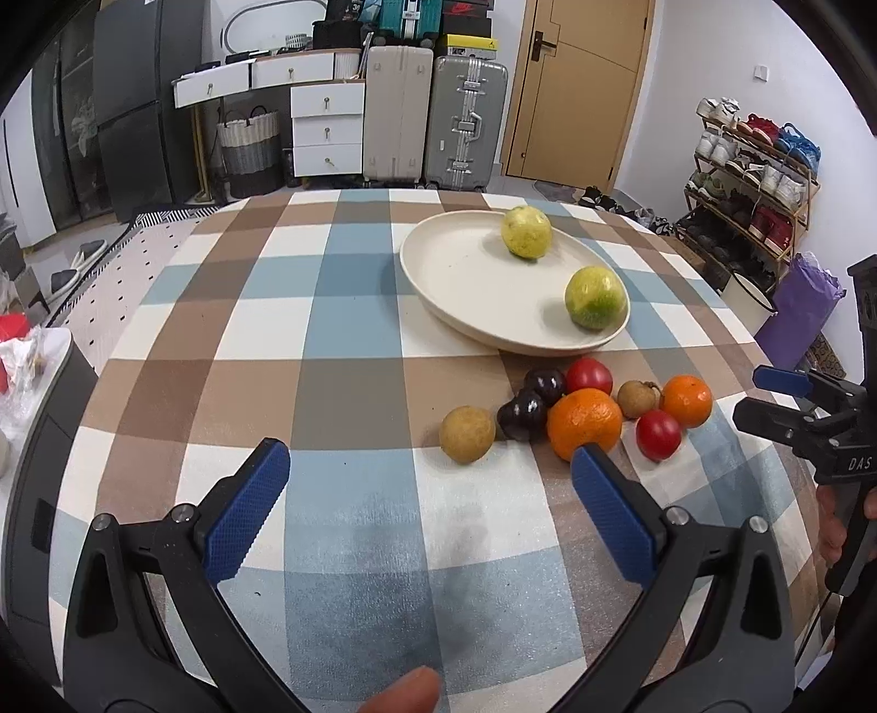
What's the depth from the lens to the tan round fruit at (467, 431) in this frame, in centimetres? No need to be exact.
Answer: about 20 cm
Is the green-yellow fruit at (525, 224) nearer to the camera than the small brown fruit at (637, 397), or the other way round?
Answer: the small brown fruit
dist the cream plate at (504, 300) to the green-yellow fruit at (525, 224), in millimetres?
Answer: about 108 mm
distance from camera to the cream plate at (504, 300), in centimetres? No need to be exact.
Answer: about 34 cm
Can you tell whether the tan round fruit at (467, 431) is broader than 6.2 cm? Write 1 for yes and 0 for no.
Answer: 0
